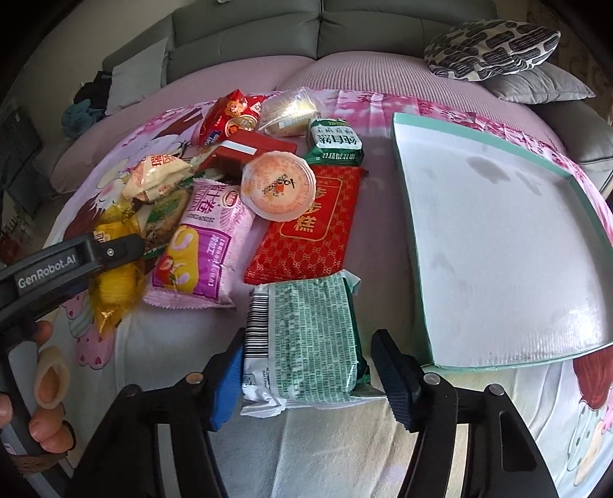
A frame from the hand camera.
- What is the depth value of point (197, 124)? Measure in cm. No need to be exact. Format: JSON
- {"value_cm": 27}
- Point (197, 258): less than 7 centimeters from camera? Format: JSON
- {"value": false}
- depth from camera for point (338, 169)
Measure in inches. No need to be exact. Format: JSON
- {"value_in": 7}
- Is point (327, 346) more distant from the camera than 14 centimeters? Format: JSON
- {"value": false}
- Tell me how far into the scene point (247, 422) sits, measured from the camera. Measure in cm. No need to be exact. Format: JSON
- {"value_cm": 10}
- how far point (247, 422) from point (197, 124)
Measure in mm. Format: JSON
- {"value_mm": 362}
